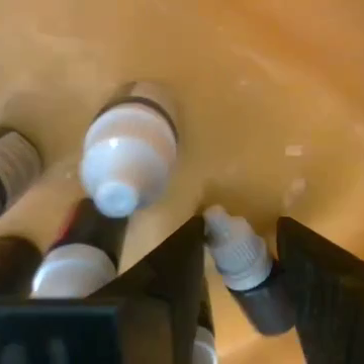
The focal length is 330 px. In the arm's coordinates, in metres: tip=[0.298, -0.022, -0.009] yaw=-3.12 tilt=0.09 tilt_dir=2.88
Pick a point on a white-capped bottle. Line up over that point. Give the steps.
White-capped bottle: at (240, 257)
Where the gripper would land: (245, 236)
Error right in the image ≈ -0.004 m
Error up in the image ≈ 0.003 m
Image right, in the arm's axes = (cos(yaw), sin(yaw)) = (cos(-3.12), sin(-3.12)) = (-1.000, -0.022)
Image up, in the arm's axes = (-sin(yaw), cos(yaw)) = (0.022, -1.000)
Move = error right × image right + error up × image up = -0.004 × (-1.000, -0.022) + 0.003 × (0.022, -1.000) = (0.004, -0.003) m
Goal = tip + move = (0.298, -0.022) + (0.004, -0.003) = (0.302, -0.025) m
Length of the move = √(0.004² + (-0.003)²) = 0.005 m
Lined up already (within 0.02 m)? 0.005 < 0.02, so yes
